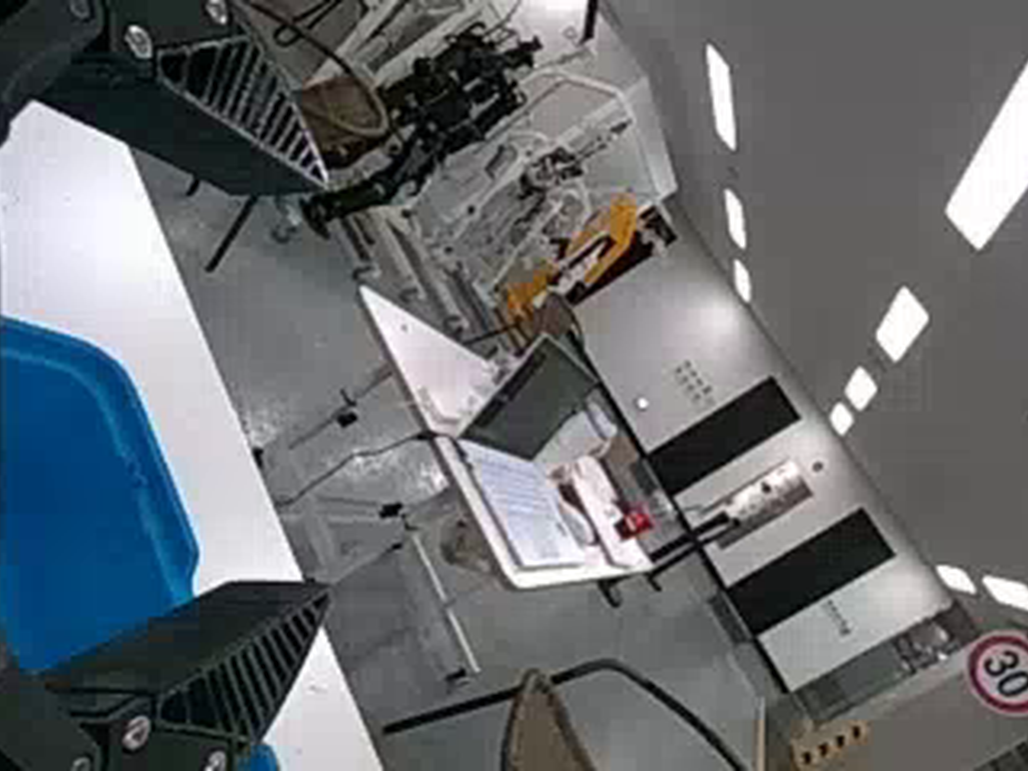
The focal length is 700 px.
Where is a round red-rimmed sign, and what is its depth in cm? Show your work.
Position in the image: (1010, 663)
Opposite edges: (1011, 634), (1011, 714)
Span in the image = 714 − 634 = 80 px
True span ≈ 45.7 cm
Depth = focal length × true span / span in the image = 700 × 45.7 / 80 = 399.9 cm
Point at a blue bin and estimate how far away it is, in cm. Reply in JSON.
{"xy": [97, 547], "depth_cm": 31.2}
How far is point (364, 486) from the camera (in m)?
2.459
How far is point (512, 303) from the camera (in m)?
6.581
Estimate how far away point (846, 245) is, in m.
5.259
